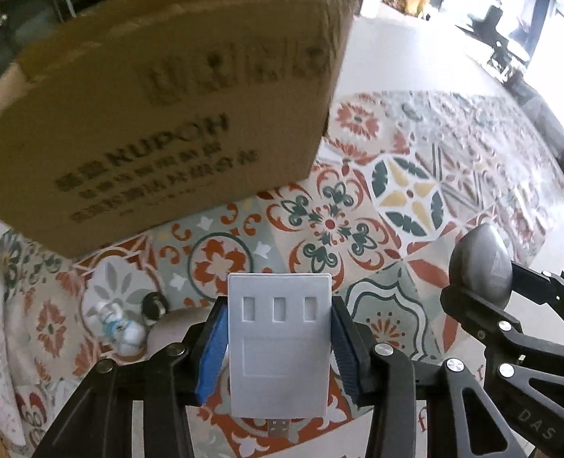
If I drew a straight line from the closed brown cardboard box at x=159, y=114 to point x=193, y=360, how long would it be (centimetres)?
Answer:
10.0 cm.
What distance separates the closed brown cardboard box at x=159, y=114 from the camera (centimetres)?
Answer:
9.3 cm.
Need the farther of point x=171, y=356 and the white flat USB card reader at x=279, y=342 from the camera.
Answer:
The white flat USB card reader at x=279, y=342.
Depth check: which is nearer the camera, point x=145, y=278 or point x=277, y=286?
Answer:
Point x=277, y=286.
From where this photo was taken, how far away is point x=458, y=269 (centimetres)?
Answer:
11.2 cm.
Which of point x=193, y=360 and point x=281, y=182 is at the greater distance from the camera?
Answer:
Point x=281, y=182.
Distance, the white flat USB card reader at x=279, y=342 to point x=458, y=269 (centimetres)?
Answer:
10.4 cm.
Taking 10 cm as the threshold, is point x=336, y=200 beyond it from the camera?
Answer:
Yes.
